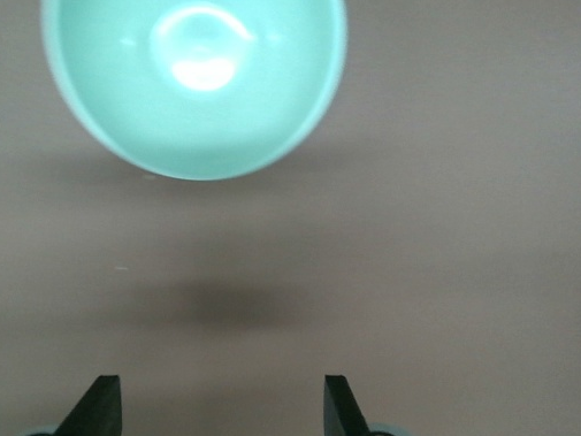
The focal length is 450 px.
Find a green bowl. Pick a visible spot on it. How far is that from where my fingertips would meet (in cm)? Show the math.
Where the fingertips would meet: at (221, 393), depth ≈ 16.4 cm
Green bowl: at (196, 55), depth ≈ 24.2 cm
Forward = object depth − fingertip depth = 24.2 − 16.4 = 7.8 cm
Right of the fingertips ≈ -1.9 cm
Down from the fingertips ≈ -15.4 cm
Distance = √(forward² + right² + down²) = √(7.8² + (-1.9)² + (-15.4)²) = 17.4 cm
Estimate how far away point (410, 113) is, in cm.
27.3
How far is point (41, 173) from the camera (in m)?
0.259
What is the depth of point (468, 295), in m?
0.305
